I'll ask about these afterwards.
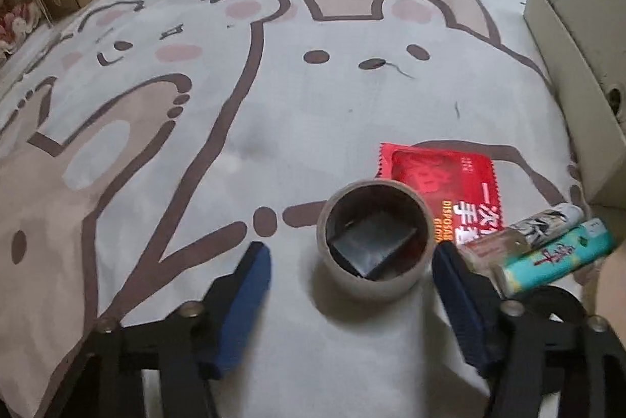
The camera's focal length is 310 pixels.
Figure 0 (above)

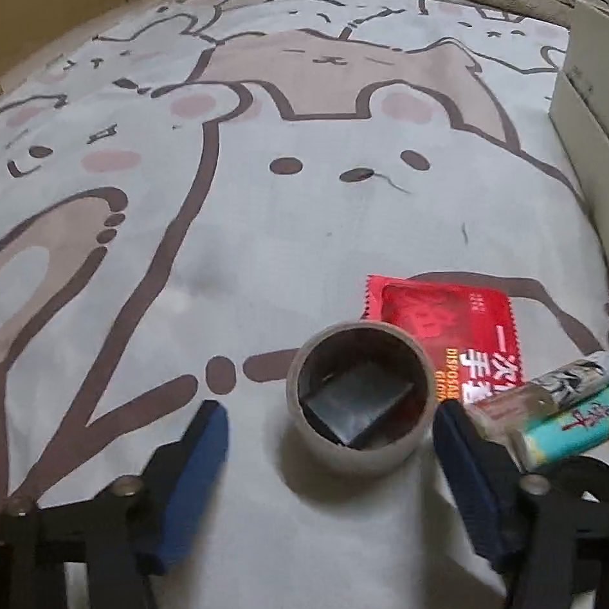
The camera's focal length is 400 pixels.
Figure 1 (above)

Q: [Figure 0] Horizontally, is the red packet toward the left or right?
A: right
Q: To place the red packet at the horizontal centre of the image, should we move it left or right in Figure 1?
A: left
